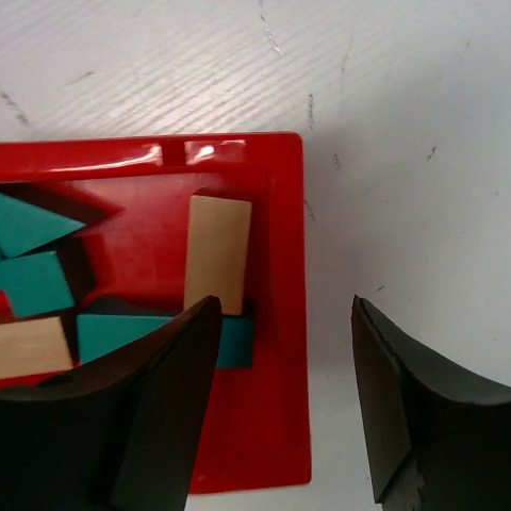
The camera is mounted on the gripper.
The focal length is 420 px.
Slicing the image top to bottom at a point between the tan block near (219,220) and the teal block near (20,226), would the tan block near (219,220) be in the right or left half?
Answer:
Right.
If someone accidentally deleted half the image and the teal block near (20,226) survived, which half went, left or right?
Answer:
Right.
